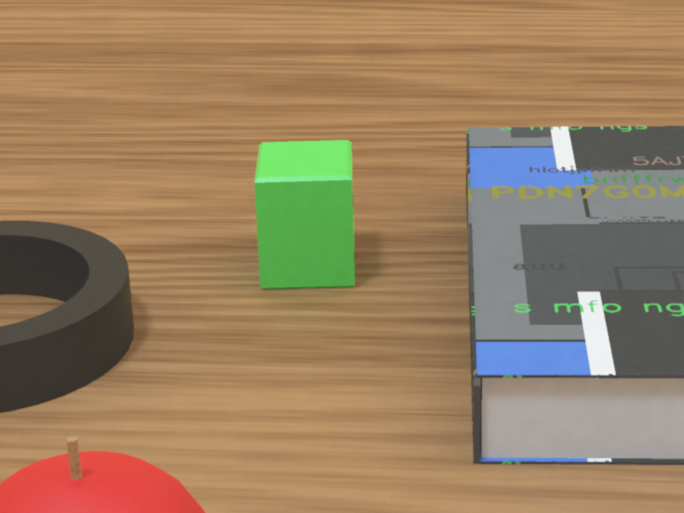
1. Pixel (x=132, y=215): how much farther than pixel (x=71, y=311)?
13.3 centimeters
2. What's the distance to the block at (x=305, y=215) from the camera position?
58.3 centimeters
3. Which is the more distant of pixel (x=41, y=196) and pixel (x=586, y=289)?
pixel (x=41, y=196)
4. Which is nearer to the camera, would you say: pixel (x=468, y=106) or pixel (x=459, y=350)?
pixel (x=459, y=350)
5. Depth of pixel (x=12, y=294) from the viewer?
60.0 centimeters
